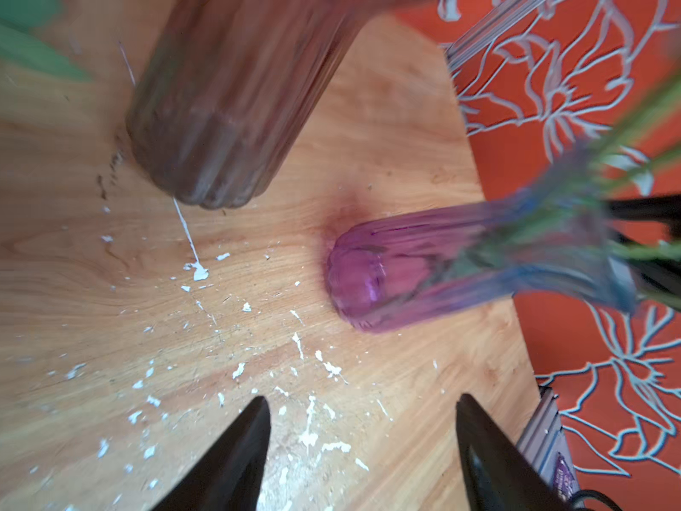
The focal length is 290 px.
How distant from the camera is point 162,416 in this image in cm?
19.9

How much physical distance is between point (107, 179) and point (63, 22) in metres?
0.11

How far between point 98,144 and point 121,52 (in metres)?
0.07

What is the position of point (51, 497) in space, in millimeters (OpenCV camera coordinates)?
(-150, 118, 166)

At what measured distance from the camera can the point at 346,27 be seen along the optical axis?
0.12 meters

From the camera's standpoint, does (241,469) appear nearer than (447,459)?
Yes

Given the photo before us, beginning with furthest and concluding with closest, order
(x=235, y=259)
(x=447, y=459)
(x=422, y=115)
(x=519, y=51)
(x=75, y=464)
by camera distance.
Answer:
(x=519, y=51) > (x=422, y=115) > (x=447, y=459) > (x=235, y=259) > (x=75, y=464)

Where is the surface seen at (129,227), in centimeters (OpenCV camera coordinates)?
(-14.3, -1.8, 20.7)

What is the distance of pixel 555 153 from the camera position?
0.53 m

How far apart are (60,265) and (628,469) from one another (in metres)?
0.86

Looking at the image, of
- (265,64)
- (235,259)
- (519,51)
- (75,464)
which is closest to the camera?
(265,64)

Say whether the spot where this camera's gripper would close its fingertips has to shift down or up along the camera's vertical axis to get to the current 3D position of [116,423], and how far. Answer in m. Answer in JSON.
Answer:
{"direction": "down", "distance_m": 0.046}

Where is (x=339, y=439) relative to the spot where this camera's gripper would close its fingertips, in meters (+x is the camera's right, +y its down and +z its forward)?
(-0.007, 0.110, 0.174)

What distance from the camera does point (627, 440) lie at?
50.7 cm

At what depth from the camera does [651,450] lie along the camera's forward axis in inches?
18.97

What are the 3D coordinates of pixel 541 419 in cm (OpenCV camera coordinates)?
(38.6, 29.3, 53.0)

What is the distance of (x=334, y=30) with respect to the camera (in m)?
0.12

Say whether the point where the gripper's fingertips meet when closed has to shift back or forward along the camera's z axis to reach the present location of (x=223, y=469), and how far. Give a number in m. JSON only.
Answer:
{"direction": "back", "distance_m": 0.027}

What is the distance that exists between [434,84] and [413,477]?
0.59 m

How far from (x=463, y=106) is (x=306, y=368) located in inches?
26.16

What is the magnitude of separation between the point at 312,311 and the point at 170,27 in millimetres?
213

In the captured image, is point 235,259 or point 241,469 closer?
point 241,469

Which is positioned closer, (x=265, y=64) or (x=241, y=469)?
(x=241, y=469)

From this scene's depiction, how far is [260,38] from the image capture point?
119 mm

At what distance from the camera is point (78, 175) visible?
196 mm

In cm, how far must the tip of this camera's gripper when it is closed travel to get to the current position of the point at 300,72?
13.5

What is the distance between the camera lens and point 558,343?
0.57m
